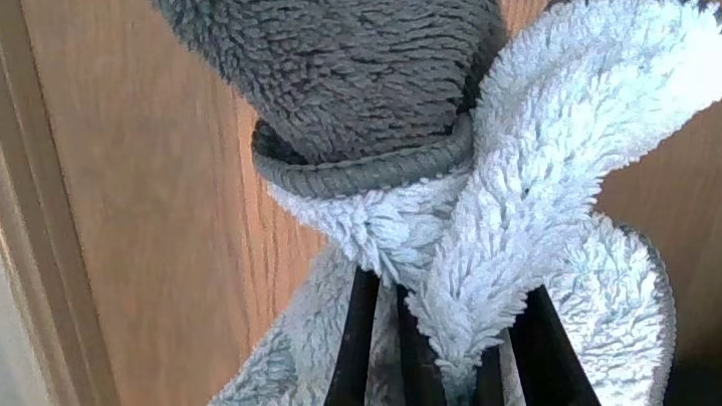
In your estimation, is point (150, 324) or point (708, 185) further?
point (150, 324)

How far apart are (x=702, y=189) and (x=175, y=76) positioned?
15.29 inches

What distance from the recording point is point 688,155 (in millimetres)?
459

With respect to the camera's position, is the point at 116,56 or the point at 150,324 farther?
the point at 150,324

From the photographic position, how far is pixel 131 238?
1.785 feet

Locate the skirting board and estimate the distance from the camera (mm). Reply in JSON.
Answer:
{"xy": [11, 178], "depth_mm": 466}

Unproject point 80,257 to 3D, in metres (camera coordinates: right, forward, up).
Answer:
(-0.237, 0.557, -0.047)

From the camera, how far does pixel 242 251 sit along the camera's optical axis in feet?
1.78

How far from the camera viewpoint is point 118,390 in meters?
0.65

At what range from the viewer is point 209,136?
489 mm

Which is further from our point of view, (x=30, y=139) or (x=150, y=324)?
(x=150, y=324)

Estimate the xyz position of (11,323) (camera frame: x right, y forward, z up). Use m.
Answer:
(-0.268, 0.502, -0.093)

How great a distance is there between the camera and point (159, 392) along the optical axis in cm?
64.3

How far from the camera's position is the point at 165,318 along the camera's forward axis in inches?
23.16

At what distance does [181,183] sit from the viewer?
51.2cm

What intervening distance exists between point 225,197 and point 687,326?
399 millimetres

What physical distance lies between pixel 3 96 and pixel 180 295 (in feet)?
0.70

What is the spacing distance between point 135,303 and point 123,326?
0.108 ft

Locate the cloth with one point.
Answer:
(502, 168)
